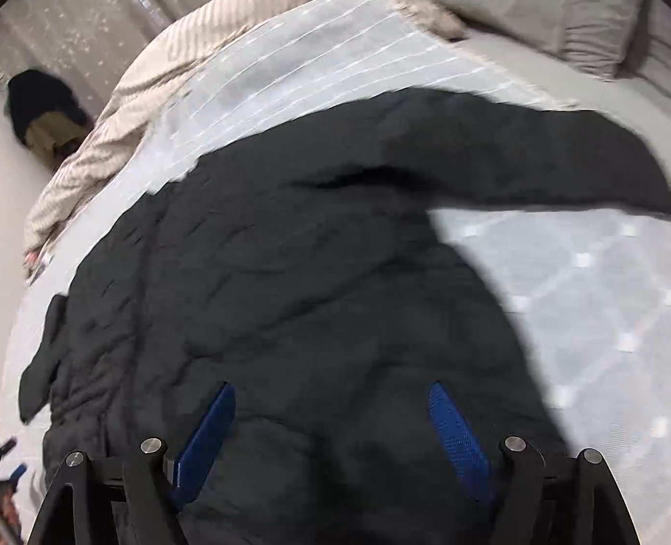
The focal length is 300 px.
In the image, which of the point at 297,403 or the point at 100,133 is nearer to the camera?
the point at 297,403

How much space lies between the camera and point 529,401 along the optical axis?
0.15 m

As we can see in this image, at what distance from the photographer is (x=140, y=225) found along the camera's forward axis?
0.43m

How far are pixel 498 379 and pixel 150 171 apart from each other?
32.96 inches

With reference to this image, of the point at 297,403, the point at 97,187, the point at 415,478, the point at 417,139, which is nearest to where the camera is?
the point at 415,478

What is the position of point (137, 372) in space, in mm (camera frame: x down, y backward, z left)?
(98, -247, 204)

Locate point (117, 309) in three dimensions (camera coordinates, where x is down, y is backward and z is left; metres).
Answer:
(0.043, -0.324, 0.293)

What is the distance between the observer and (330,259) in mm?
236

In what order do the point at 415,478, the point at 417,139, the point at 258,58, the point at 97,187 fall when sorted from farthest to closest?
1. the point at 97,187
2. the point at 258,58
3. the point at 417,139
4. the point at 415,478

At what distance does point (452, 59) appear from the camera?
42.9 cm

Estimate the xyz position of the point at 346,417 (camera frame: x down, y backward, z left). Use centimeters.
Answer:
(8.7, -16.6, -0.7)

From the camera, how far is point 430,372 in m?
0.17

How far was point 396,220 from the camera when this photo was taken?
249mm

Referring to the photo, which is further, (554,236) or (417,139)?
(417,139)

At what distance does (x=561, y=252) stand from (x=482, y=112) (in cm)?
18.5

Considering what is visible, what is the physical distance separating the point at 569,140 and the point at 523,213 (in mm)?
119

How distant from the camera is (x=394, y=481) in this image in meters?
0.14

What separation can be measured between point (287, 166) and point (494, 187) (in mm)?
224

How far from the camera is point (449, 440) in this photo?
0.270 ft

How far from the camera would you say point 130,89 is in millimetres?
645

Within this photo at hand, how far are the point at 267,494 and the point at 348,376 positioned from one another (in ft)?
0.31

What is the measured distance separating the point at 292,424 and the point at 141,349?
19.9 cm

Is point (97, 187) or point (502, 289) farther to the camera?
point (97, 187)
